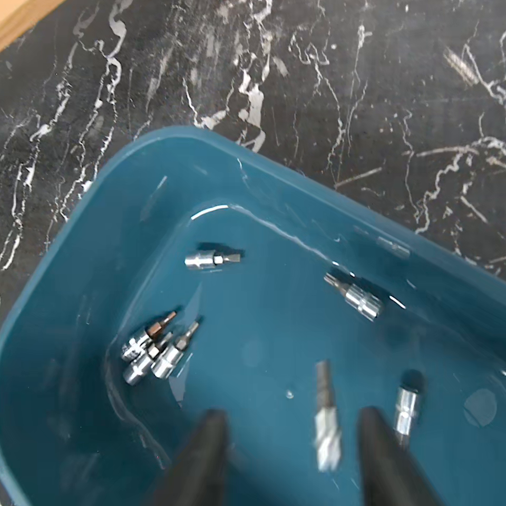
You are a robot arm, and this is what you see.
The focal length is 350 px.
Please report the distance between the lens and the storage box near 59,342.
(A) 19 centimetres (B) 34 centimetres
A
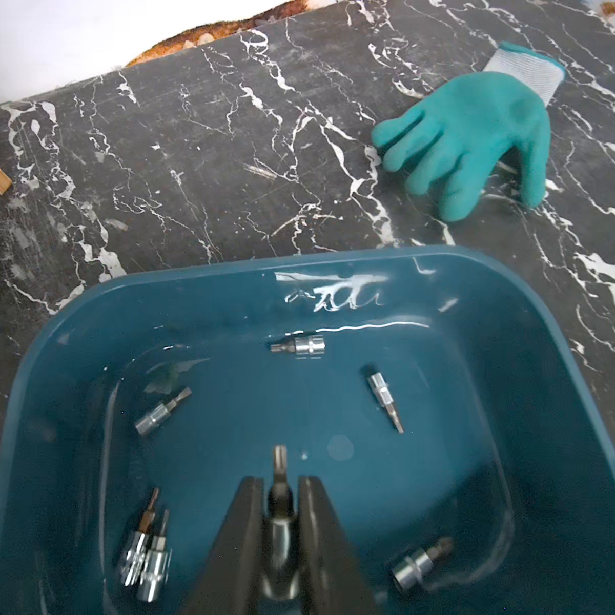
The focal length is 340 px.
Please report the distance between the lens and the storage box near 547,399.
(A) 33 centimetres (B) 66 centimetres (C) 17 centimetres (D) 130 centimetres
C
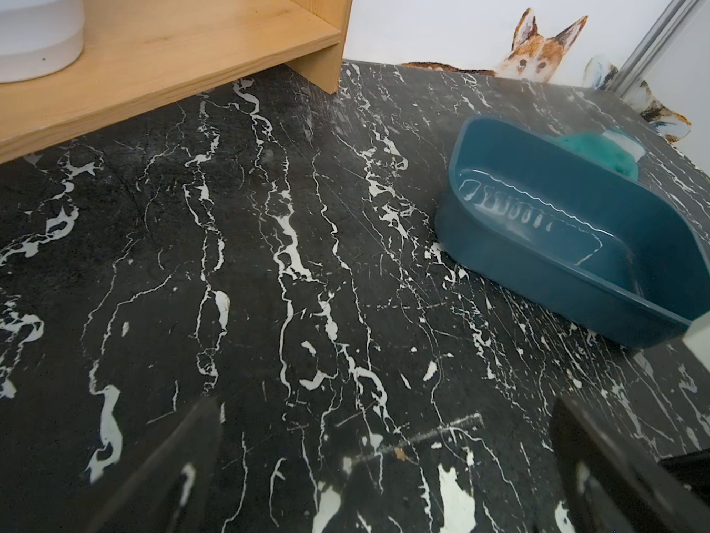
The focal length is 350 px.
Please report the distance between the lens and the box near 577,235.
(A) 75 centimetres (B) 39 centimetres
B
